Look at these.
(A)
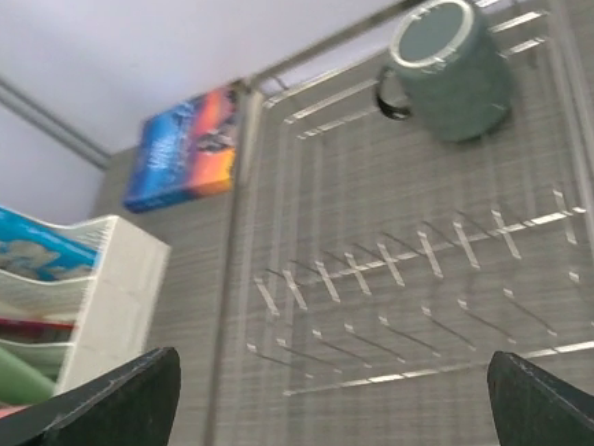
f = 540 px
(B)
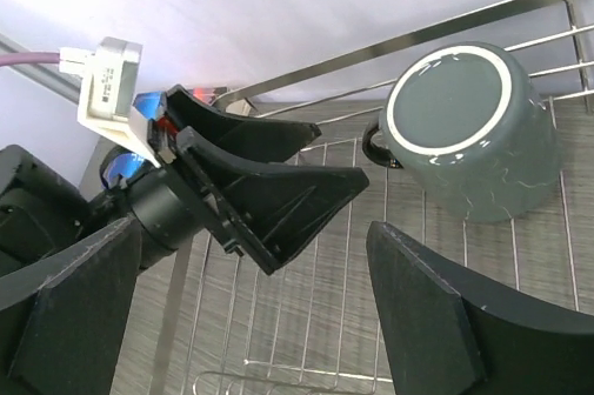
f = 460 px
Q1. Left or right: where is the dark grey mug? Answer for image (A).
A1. Right.

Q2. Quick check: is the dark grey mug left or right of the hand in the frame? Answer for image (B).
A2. Right.

